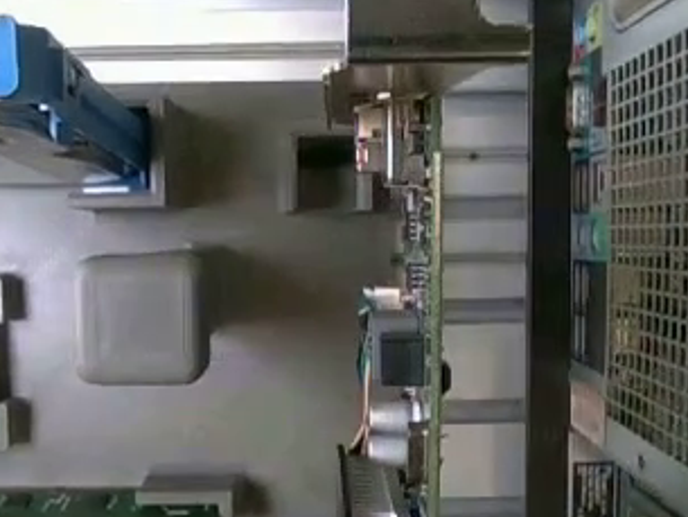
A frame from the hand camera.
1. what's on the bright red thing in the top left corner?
it's blue, not red
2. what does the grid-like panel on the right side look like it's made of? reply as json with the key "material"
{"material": "metal"}
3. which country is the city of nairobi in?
kenya
4. The spot at <375, 461> is how far from the camera?
Approx. 15.1 centimeters
5. What is the direct line distance between the spot at <420, 468> and the spot near <398, 430>?
Approx. 0.7 centimeters
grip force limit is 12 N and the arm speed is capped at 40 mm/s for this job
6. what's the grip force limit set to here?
the grip force limit is 12 N.
7. Depth to the spot at <671, 393>, please.
Approx. 24.2 centimeters
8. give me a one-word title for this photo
electronics
